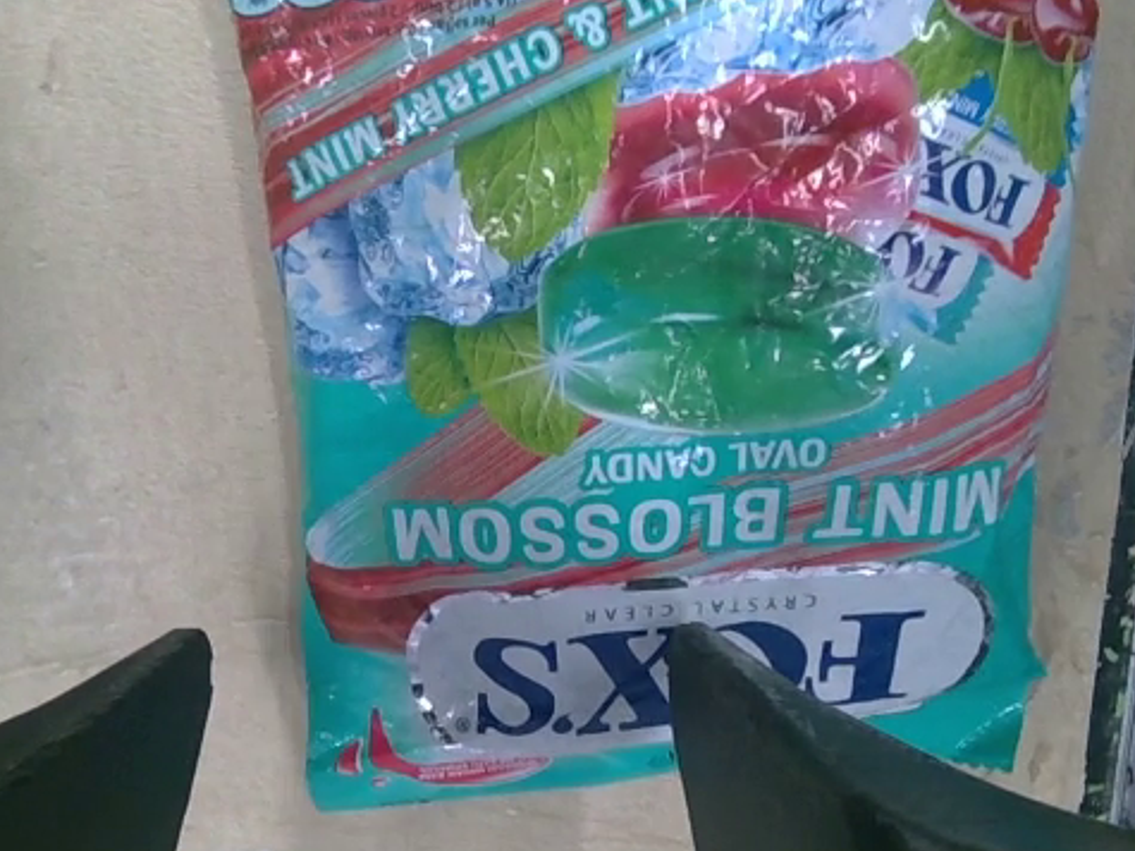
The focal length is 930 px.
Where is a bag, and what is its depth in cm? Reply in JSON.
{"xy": [672, 216], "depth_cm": 12.6}
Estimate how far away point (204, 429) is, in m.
0.162
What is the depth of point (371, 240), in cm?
13.0
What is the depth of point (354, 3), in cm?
12.3
